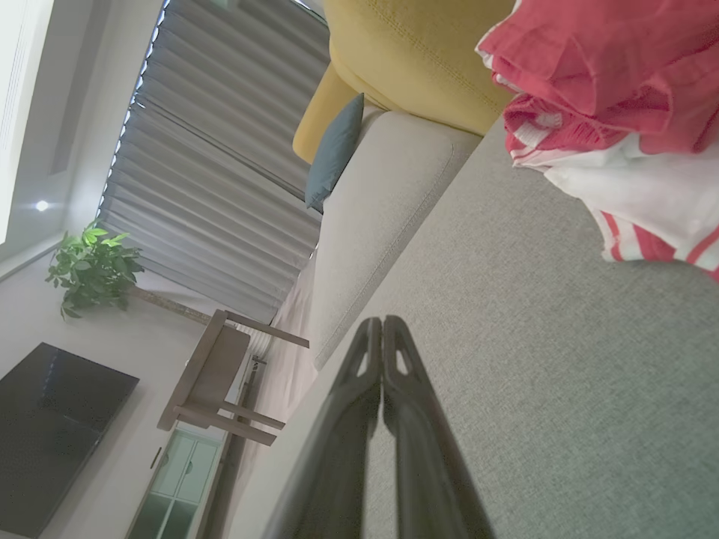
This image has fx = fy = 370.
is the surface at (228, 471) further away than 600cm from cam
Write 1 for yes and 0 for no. 0
